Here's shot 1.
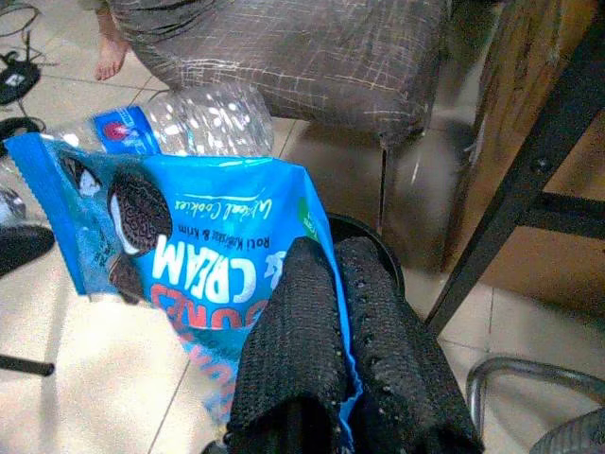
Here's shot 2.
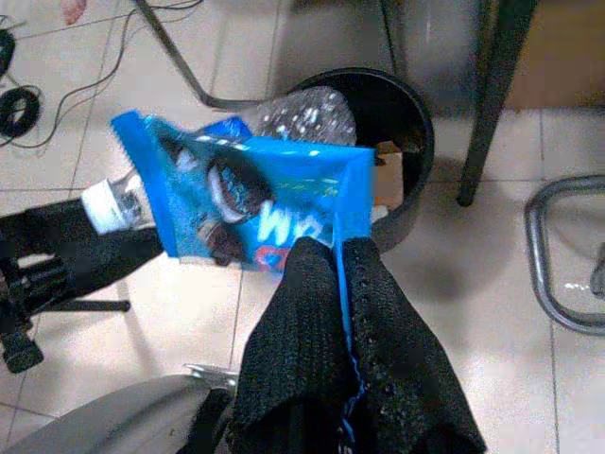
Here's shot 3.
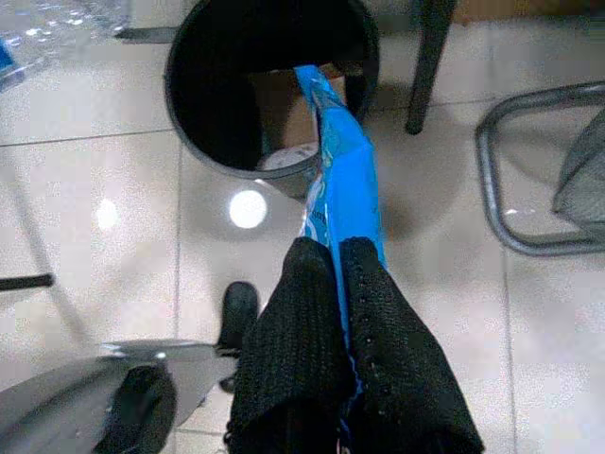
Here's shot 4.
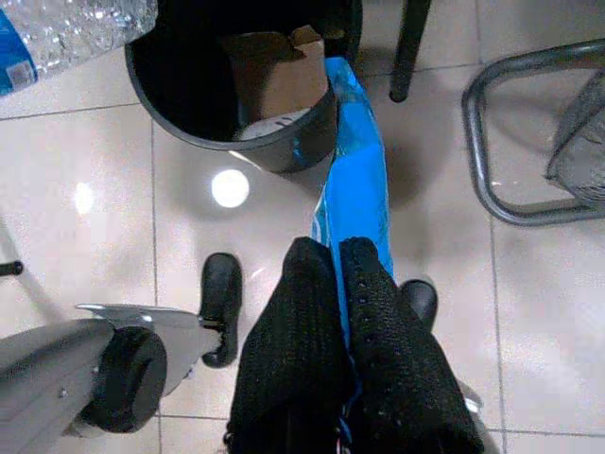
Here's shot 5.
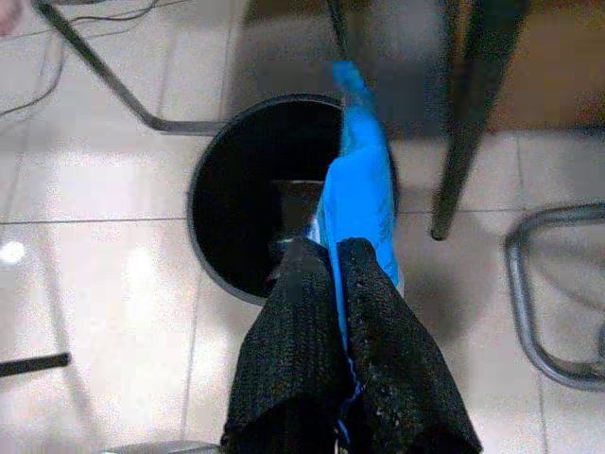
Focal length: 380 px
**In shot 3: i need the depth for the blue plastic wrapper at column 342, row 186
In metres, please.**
0.111

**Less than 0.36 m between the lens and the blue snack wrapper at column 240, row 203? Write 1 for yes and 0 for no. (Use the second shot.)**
1

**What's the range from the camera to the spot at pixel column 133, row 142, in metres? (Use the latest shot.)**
0.841

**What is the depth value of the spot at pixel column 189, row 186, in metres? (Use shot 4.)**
0.670

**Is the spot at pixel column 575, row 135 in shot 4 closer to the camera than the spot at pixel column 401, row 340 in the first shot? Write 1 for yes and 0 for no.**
0

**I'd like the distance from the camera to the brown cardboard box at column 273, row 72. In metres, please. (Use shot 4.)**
0.587

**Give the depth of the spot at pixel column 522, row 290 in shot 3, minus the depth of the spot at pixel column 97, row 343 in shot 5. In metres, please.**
-0.156

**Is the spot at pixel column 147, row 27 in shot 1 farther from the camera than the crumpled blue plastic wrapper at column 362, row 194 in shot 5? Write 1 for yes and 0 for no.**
1

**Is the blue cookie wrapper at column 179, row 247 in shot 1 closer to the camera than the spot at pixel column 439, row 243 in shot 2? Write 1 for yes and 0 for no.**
1

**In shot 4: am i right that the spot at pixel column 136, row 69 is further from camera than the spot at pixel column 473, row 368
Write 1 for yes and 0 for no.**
0

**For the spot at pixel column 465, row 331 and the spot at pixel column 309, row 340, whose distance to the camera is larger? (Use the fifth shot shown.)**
spot at pixel column 465, row 331

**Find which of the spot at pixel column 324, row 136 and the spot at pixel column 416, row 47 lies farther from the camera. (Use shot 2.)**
spot at pixel column 416, row 47

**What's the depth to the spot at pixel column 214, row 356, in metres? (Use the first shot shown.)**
0.147

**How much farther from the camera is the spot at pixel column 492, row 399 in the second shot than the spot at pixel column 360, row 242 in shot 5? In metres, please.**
0.537

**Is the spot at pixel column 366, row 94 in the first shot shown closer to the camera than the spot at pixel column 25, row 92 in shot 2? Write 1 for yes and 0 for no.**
1

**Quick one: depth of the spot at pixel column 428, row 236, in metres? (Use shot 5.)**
0.634

